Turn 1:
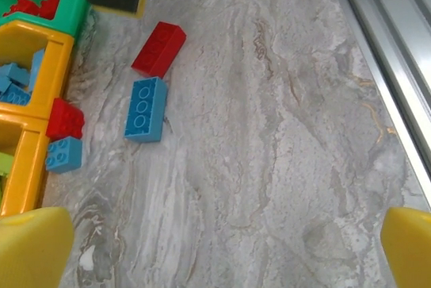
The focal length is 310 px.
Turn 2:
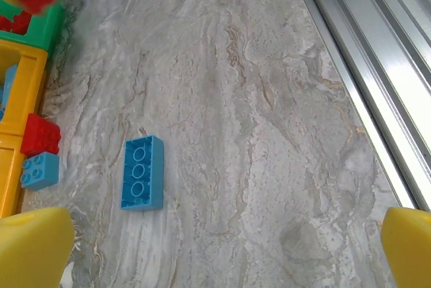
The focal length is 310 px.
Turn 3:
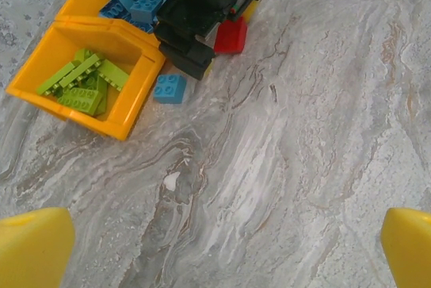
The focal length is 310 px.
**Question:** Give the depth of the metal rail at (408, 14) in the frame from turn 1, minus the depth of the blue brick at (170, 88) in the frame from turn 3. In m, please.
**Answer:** -0.102

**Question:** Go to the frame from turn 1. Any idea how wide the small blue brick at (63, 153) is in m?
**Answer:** 0.036

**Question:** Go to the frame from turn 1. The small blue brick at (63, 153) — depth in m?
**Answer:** 0.333

